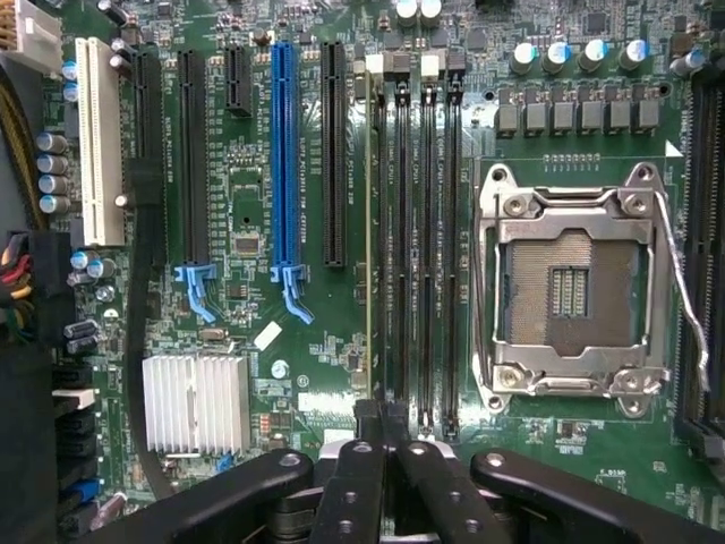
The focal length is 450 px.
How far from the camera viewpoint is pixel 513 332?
0.595 ft

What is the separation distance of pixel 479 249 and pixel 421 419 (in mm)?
75

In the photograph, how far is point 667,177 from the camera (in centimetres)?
17.3

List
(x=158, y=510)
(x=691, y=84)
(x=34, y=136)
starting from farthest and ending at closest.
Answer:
(x=34, y=136) > (x=691, y=84) > (x=158, y=510)

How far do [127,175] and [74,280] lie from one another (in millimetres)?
56

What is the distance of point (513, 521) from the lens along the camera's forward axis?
96 millimetres

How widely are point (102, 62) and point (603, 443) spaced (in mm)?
262

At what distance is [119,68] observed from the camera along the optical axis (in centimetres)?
18.4

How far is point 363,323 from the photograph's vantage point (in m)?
0.19

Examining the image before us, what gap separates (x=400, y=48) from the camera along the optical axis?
7.14 inches

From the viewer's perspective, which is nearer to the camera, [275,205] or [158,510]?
[158,510]

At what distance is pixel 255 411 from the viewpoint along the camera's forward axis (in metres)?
0.20

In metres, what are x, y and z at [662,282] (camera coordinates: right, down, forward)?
(0.118, 0.002, 0.174)

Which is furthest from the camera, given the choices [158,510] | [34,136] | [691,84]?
[34,136]

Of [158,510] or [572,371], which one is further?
[572,371]

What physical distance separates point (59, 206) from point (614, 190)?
0.23 m

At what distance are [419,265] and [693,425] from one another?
123 mm

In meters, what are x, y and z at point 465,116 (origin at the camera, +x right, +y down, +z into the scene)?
(0.042, -0.065, 0.180)

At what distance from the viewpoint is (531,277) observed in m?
0.18

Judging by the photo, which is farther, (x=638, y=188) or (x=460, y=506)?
(x=638, y=188)

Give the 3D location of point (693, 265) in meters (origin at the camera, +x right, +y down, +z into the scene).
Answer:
(0.129, -0.005, 0.171)

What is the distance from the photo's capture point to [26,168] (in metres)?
0.19

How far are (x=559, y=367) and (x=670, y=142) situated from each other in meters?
0.10
